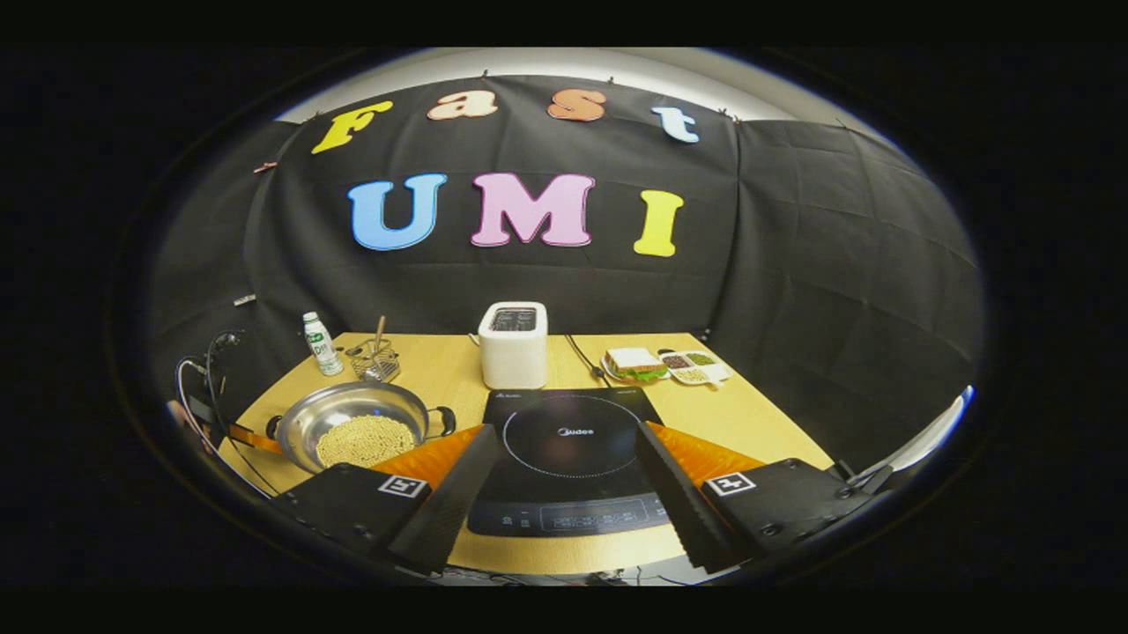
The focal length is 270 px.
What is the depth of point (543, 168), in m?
0.684
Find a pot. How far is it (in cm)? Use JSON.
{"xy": [350, 394], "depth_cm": 37.1}
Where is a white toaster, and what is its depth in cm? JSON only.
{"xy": [515, 322], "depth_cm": 51.7}
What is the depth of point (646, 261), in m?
0.889
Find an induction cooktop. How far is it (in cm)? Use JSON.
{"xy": [566, 490], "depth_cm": 26.7}
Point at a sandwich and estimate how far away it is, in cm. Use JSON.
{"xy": [632, 364], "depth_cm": 55.6}
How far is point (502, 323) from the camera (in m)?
0.508
